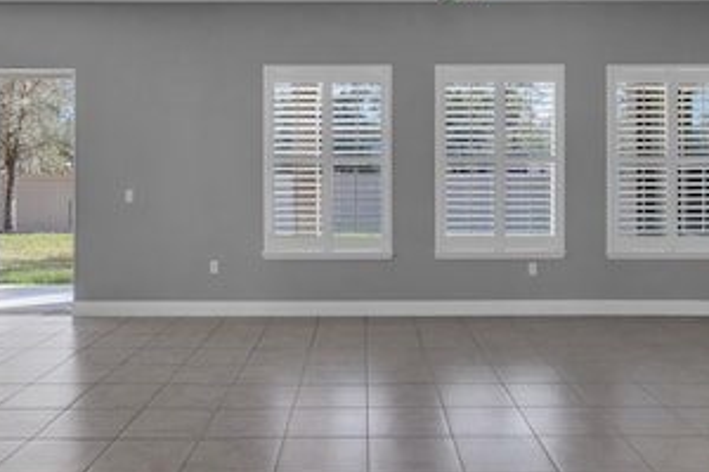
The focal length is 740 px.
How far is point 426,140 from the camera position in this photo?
6.60 m

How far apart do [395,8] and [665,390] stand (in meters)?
3.88

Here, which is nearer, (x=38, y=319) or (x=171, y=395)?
(x=171, y=395)

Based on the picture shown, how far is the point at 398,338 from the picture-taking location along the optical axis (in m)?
5.86

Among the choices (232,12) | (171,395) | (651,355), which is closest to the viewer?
(171,395)

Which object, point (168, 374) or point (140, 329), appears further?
point (140, 329)

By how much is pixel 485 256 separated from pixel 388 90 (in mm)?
1724

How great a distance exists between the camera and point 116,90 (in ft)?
21.6

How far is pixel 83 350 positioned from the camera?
5.54 m

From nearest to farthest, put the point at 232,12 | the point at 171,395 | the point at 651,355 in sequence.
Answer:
the point at 171,395, the point at 651,355, the point at 232,12

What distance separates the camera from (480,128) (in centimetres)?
659

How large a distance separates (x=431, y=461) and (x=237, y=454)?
901 mm

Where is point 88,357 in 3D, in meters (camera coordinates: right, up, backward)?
(-1.88, -0.85, -5.34)

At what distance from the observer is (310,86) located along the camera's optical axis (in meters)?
6.58

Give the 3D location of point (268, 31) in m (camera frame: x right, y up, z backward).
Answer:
(-0.78, 1.85, -6.53)

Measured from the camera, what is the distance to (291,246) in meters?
6.69

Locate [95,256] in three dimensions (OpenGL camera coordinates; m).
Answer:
(-2.32, -0.16, -6.67)

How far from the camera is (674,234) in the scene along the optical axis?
663cm

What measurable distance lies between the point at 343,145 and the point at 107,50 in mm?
2298

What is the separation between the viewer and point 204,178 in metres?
6.64

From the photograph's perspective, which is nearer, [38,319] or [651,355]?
[651,355]

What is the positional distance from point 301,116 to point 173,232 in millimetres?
1550

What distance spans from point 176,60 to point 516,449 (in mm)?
4608
